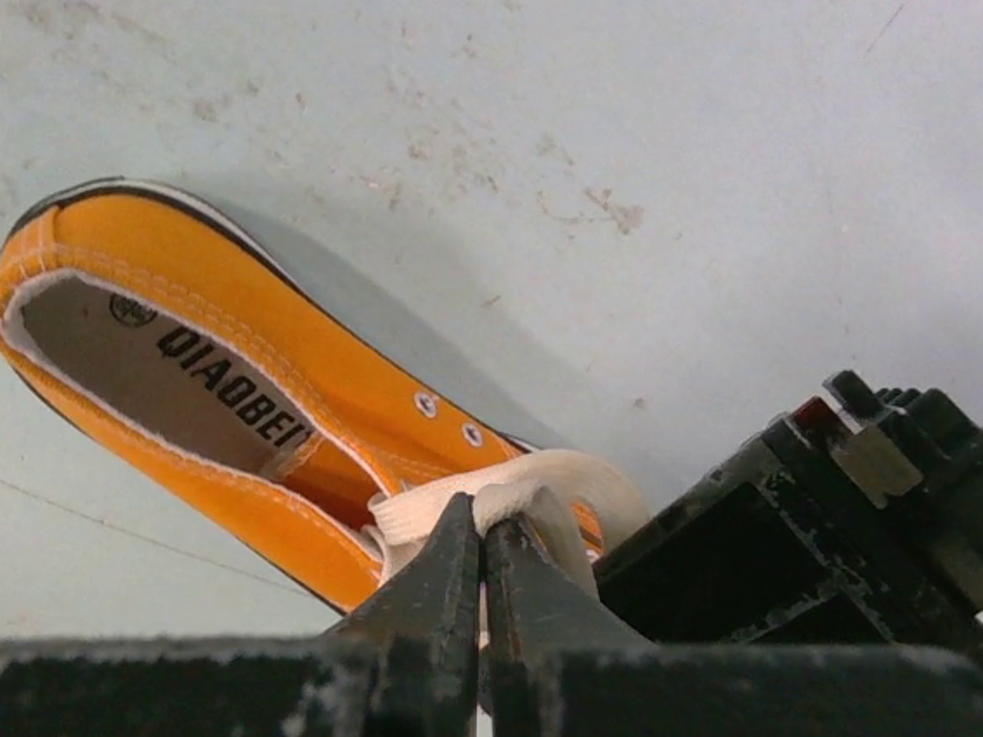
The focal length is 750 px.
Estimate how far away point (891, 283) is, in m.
0.318
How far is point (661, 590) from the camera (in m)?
0.130
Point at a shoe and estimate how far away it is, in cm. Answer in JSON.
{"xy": [167, 276], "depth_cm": 15.1}
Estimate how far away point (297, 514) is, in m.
0.186
